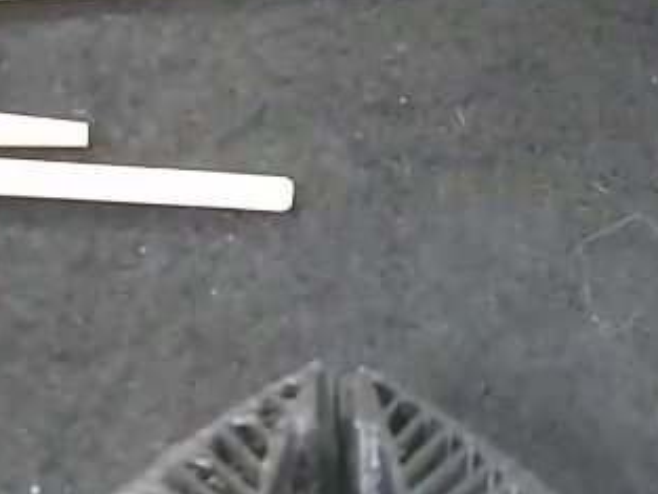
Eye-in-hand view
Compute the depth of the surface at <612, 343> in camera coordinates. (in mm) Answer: 164
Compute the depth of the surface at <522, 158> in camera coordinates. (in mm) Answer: 171
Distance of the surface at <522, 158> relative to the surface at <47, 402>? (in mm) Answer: 90
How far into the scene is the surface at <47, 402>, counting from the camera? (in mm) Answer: 153
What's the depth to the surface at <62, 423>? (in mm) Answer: 152
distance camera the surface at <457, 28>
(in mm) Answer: 177
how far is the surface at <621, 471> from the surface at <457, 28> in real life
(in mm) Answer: 85
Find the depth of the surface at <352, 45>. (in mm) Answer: 173
